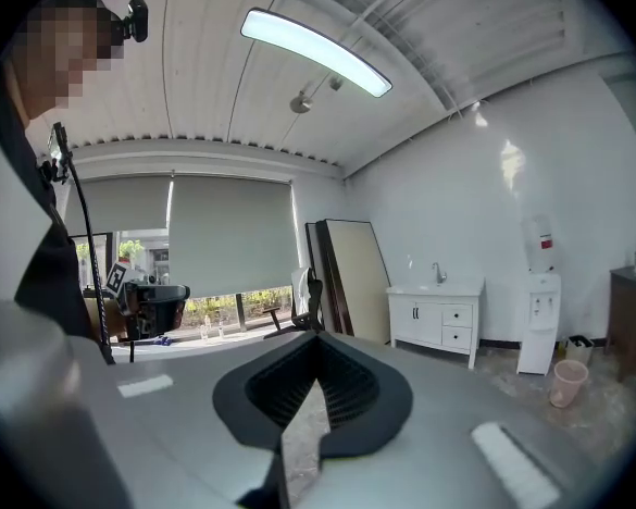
Straight-line distance, point (235, 297) to point (369, 223)? (in m) Answer in a sentence.
=> The 3D distance between point (235, 297) and point (369, 223) comes to 2.34m.
Is the gap between the camera and point (369, 223) smaller than 2m?
=> no
Is point (235, 297) less than 3m away from where the picture was taken?
=> yes
I'm checking: point (241, 161) further than 3.5m from the camera?
=> no
Point (266, 246): less than 5.2m from camera?
=> yes
How far into the scene is point (300, 208), counting from the camera? (in m) Answer in a sentence.
=> Relative to the camera, point (300, 208) sits at a depth of 2.47m.
